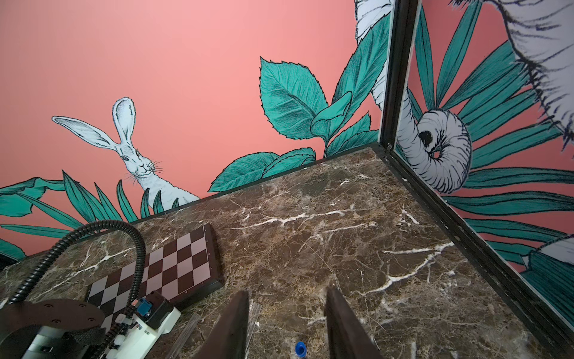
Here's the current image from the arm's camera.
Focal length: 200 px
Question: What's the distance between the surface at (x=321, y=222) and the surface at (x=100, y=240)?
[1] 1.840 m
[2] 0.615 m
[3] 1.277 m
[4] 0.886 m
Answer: 2

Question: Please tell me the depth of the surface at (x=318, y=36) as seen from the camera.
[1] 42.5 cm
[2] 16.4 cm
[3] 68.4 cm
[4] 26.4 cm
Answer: 1

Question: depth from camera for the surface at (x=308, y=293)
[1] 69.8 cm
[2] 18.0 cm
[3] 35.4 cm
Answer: 3

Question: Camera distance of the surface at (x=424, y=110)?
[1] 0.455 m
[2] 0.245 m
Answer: 1

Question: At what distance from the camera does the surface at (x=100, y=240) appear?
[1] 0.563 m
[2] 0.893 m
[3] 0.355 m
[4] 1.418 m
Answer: 1

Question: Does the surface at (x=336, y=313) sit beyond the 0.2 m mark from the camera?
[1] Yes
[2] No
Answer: 2

